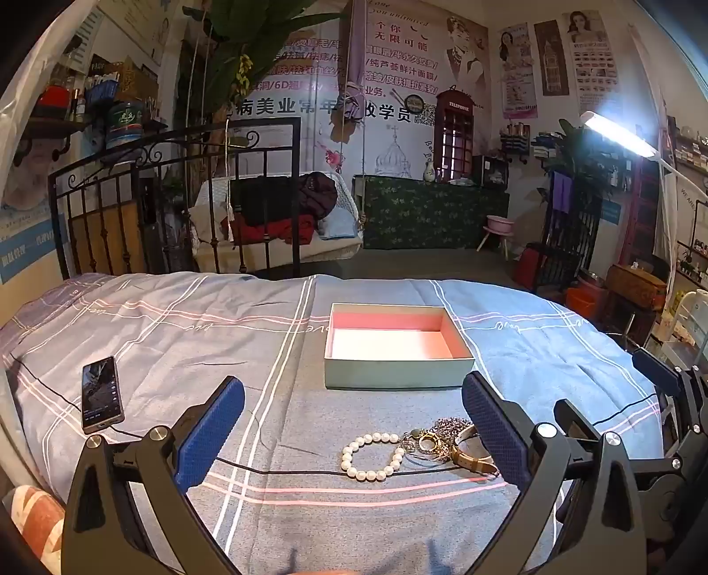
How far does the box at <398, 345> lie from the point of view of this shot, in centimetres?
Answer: 44 cm.
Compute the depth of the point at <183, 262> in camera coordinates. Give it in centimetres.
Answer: 158 cm.
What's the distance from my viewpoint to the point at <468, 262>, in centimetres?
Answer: 254 cm.
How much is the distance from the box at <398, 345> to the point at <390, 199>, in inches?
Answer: 93 in.
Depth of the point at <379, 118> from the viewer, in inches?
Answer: 99 in.
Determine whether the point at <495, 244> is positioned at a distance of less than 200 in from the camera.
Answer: Yes.
